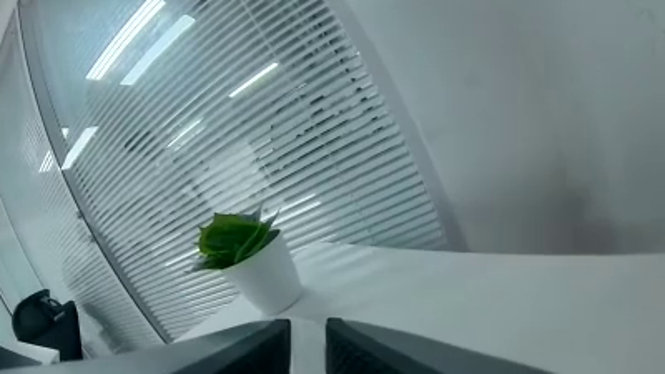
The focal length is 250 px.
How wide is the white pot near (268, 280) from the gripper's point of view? 8.4 centimetres
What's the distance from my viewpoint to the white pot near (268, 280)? 33.7 centimetres
